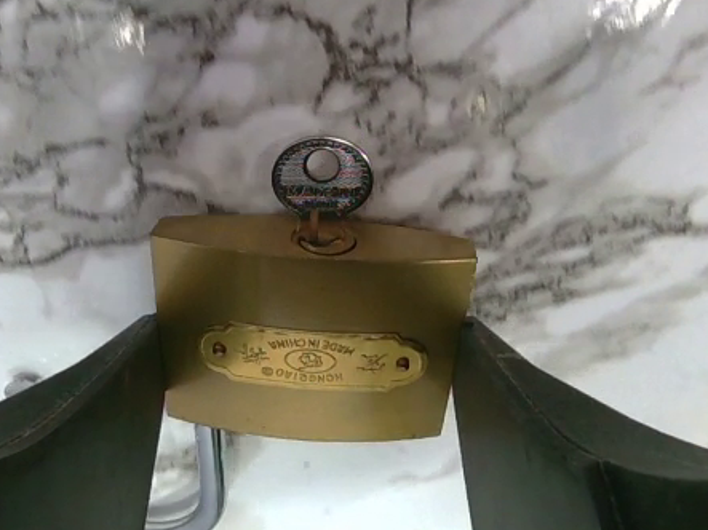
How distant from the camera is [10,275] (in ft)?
0.472

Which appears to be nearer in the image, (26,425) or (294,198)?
(26,425)

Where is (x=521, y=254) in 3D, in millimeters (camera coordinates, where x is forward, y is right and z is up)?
(147, 39, 2)

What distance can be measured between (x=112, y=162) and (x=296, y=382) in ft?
0.201

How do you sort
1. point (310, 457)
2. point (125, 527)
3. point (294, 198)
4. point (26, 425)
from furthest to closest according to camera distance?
point (310, 457)
point (294, 198)
point (125, 527)
point (26, 425)

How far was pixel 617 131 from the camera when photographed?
0.132 meters

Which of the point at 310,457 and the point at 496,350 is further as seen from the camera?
the point at 310,457

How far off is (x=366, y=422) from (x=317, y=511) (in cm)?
6.6

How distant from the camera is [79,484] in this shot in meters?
0.091

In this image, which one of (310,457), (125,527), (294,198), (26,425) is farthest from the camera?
(310,457)

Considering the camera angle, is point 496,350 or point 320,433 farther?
point 320,433

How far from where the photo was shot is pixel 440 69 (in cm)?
12.3

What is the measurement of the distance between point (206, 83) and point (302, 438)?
0.266 feet

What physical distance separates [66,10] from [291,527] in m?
0.159

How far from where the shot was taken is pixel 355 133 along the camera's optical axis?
12.9 cm

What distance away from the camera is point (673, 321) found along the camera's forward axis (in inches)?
6.28

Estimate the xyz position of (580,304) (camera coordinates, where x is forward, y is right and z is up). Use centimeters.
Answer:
(15.5, 5.6, -1.0)

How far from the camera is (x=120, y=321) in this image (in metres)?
0.152

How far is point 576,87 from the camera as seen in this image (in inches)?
4.96

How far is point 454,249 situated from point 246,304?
0.148 ft

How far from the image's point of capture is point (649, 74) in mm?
125

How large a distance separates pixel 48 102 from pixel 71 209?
0.024 metres

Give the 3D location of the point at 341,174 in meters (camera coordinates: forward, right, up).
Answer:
(0.130, -0.003, 0.019)
